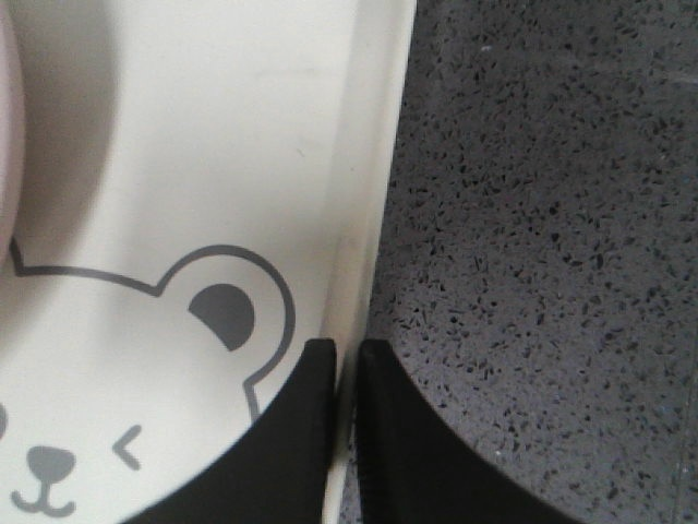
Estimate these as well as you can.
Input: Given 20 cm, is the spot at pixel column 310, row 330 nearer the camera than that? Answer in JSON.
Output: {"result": true}
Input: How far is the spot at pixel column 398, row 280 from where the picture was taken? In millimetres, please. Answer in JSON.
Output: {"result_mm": 170}
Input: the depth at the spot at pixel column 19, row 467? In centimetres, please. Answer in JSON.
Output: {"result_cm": 15.0}
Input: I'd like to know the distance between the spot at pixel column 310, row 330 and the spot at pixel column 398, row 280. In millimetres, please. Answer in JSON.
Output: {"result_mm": 34}
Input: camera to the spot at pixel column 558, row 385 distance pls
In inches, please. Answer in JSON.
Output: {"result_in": 6.6}
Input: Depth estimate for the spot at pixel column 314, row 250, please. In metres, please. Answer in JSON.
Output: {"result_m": 0.158}
